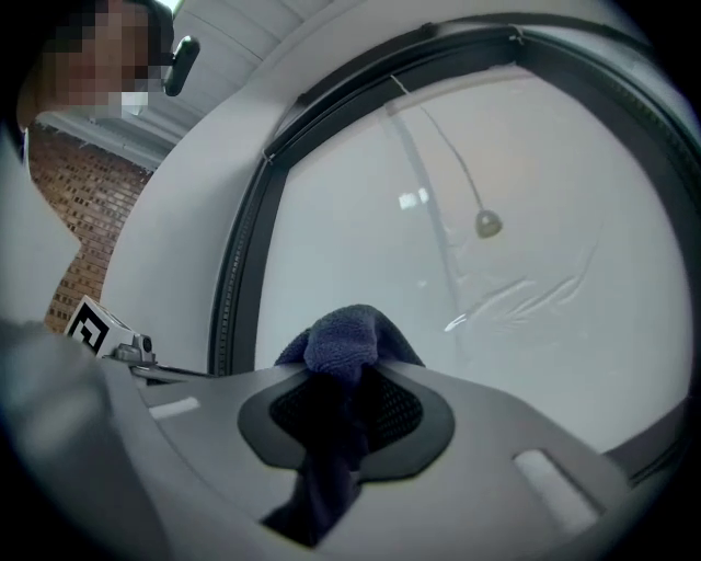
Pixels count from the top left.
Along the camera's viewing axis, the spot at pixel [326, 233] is 30.3 centimetres out.
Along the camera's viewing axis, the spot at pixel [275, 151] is 44.5 centimetres out.
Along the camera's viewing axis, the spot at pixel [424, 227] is 19.8 centimetres out.
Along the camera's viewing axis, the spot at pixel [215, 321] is 31.1 centimetres out.
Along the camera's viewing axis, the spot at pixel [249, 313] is 35.1 centimetres out.
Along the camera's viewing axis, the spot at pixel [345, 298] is 23.9 centimetres out.
